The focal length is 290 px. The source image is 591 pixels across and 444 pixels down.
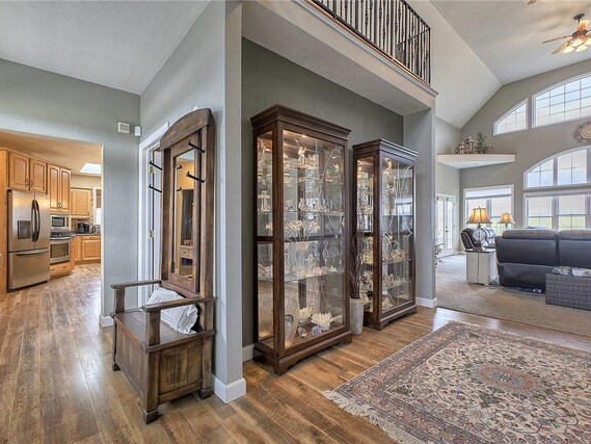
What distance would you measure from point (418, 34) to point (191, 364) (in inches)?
207

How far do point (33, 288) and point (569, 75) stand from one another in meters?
14.1

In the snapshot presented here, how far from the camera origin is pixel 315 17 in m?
2.48

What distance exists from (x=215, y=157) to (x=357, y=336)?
90.6 inches

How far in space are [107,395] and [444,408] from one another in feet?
7.44

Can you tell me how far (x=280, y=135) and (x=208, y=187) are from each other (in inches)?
28.5

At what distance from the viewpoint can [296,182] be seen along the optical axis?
265 centimetres

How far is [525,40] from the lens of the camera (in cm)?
675

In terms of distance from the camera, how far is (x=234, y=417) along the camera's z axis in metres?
1.78

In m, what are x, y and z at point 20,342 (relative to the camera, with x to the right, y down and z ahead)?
(-2.74, 1.20, 2.87)

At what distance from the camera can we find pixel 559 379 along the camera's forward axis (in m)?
2.15

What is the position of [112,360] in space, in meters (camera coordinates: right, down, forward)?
(-1.56, 1.18, 2.46)

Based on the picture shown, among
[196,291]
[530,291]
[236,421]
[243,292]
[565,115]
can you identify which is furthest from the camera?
[565,115]

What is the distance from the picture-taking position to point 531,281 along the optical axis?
15.6 ft

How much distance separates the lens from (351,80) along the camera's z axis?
328 cm

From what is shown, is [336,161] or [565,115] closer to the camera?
[336,161]

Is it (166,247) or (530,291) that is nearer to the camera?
(166,247)

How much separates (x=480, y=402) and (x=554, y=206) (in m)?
9.84

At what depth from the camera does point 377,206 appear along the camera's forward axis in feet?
10.7

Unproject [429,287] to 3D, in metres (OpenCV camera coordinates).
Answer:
(1.90, 0.93, 4.08)

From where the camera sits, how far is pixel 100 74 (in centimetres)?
310

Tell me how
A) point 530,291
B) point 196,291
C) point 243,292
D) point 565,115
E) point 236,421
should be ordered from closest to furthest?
point 236,421 → point 196,291 → point 243,292 → point 530,291 → point 565,115

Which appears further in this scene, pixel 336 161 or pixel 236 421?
pixel 336 161
